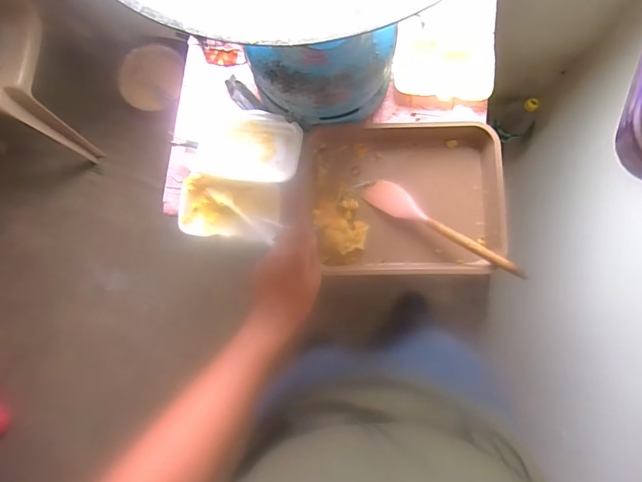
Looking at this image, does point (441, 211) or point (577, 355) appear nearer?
point (441, 211)

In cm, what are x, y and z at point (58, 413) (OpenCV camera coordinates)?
(-102.6, 67.3, 163.1)

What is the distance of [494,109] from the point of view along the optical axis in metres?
1.434

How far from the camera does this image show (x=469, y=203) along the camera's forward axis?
0.791 meters

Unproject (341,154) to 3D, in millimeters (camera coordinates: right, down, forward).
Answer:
(40, -168, 812)

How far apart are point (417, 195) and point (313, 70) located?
0.304 metres

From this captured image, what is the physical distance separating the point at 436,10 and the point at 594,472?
995mm

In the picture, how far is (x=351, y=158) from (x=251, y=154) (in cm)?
19.3

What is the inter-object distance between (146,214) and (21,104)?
0.525 m

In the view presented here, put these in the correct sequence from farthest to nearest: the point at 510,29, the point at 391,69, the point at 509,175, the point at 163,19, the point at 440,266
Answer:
the point at 509,175, the point at 510,29, the point at 391,69, the point at 440,266, the point at 163,19

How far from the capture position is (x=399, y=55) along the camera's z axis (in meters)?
0.856

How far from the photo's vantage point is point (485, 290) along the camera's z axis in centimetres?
145.1

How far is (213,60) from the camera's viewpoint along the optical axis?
0.901m

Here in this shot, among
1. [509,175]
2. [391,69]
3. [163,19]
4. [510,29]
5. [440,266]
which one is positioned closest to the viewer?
[163,19]

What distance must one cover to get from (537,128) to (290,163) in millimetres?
980

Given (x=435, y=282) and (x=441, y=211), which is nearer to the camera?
(x=441, y=211)

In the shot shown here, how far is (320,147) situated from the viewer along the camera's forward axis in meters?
0.813

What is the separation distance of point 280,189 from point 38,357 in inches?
53.43

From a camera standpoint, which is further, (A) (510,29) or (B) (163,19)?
(A) (510,29)

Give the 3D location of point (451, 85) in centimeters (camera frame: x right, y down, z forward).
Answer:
(26.3, -31.2, 83.6)

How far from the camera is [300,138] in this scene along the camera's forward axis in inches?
30.59

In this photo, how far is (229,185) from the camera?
2.625ft

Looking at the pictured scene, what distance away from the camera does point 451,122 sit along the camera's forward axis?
0.814 meters
